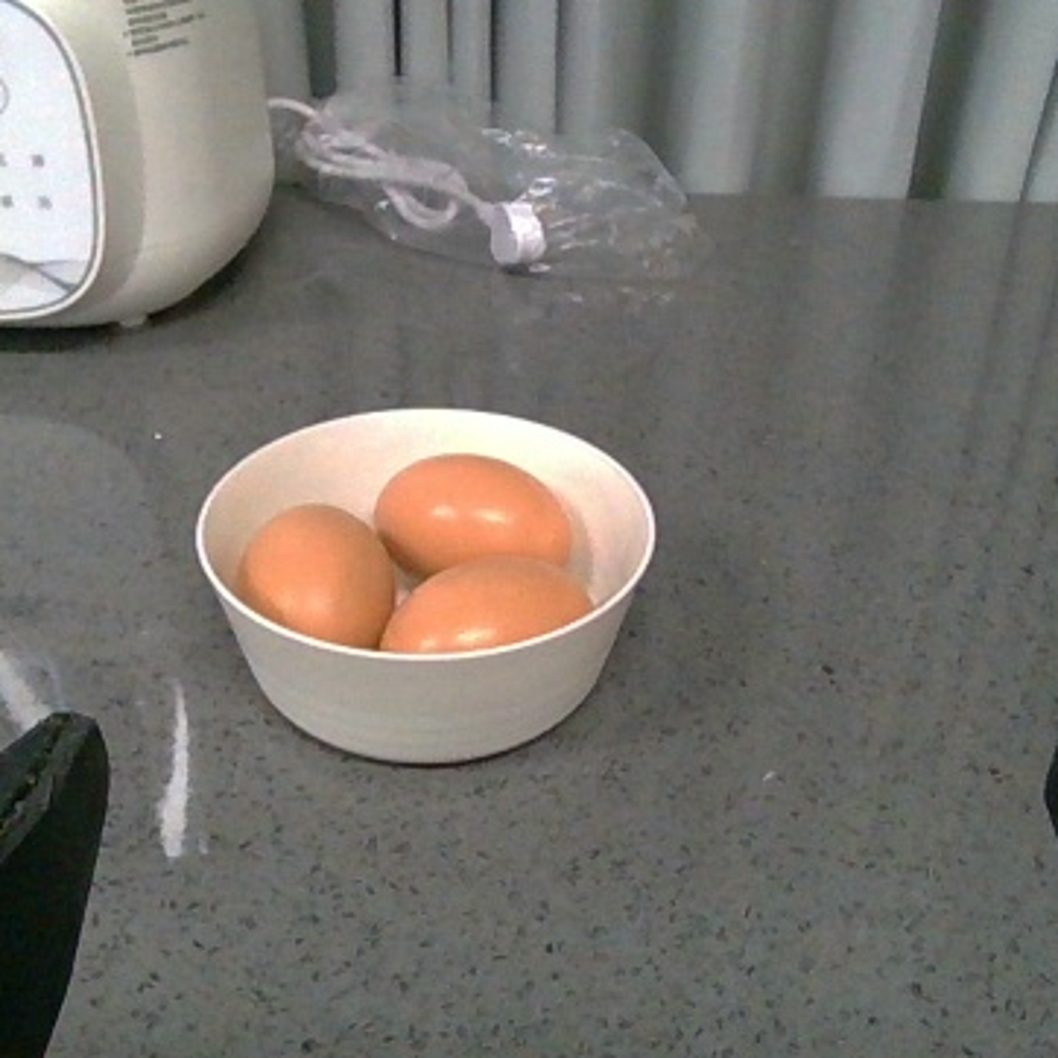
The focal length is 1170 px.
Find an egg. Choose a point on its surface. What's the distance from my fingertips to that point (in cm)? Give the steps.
Where the fingertips would meet: at (552, 746), depth ≈ 10.0 cm
Egg: at (314, 571), depth ≈ 29.3 cm
Forward = object depth - fingertip depth = 29.3 - 10.0 = 19.3 cm
Right of the fingertips ≈ -4.5 cm
Down from the fingertips ≈ -0.1 cm
Distance = √(forward² + right² + down²) = √(19.3² + (-4.5)² + (-0.1)²) = 19.8 cm
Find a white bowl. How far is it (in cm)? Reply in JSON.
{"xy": [454, 705], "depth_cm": 26.9}
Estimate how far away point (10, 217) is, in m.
0.459
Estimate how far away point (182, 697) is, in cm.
31.5
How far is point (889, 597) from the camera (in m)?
0.356
